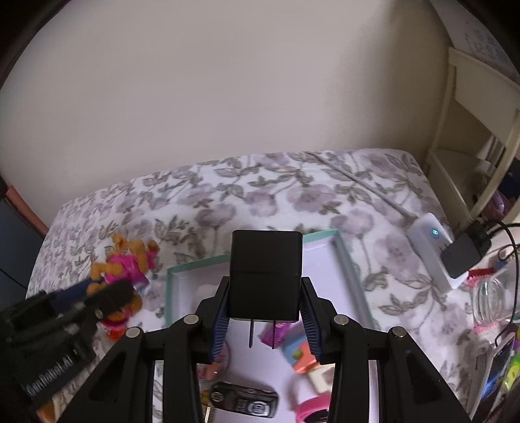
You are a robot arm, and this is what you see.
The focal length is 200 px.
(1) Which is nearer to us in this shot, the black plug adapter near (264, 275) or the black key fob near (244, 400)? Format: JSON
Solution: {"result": "black plug adapter"}
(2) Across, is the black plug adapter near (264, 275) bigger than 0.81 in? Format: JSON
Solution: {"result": true}
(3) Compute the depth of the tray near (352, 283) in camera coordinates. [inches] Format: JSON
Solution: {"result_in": 8.5}
